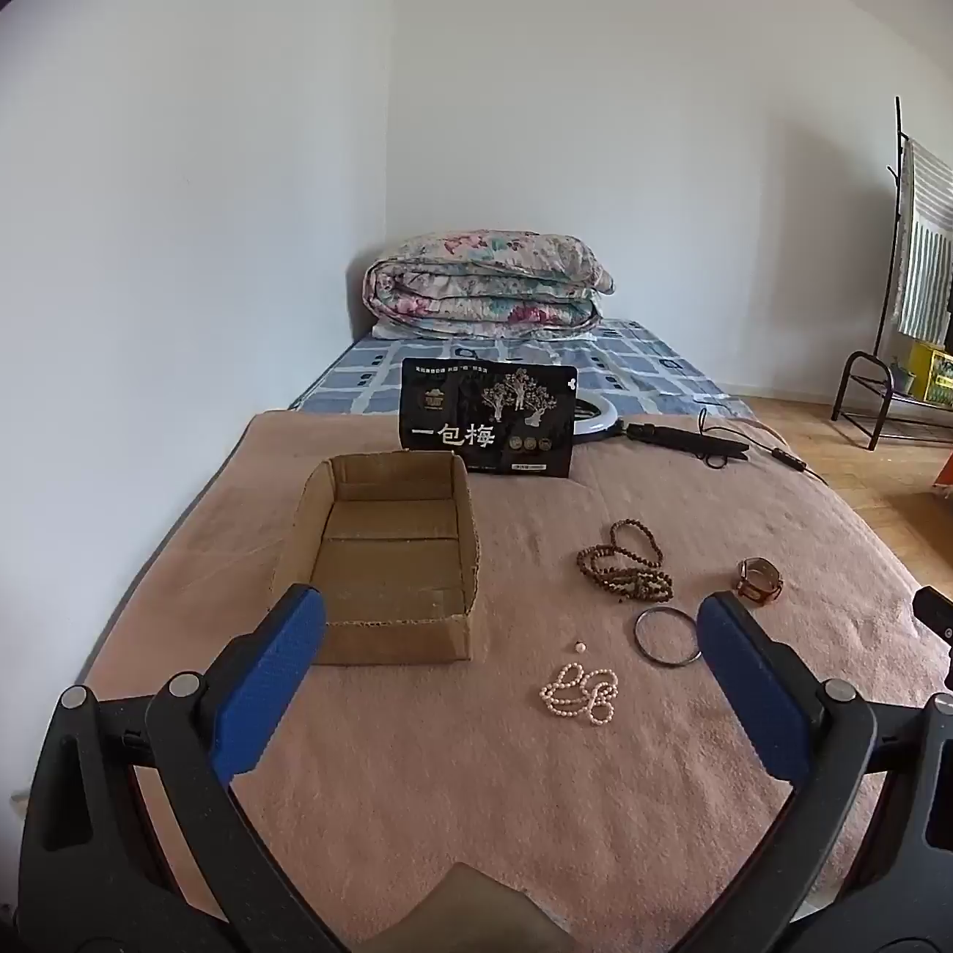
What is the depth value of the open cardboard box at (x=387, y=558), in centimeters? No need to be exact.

Approximately 45 centimeters

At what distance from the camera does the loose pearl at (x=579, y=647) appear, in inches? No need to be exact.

Approximately 14 inches

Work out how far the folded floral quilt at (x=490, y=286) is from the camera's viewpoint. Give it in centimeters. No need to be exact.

Approximately 125 centimeters

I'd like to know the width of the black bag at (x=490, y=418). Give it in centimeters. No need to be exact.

Approximately 15 centimeters

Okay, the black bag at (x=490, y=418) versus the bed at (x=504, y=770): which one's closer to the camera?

The bed

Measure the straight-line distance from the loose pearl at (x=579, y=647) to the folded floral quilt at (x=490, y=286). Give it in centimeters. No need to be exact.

Approximately 112 centimeters

